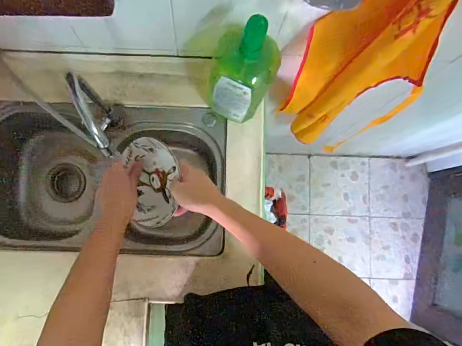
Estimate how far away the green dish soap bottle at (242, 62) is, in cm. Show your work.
Endpoints: (263, 15), (226, 119)
Real size ≈ 20.5 cm
Size in pixels = √((263 - 226)² + (119 - 15)²) = 110 px
Focal length ≈ 300 px
Depth = focal length · real size / size in pixels = 300 · 20.5 / 110 = 55.9 cm
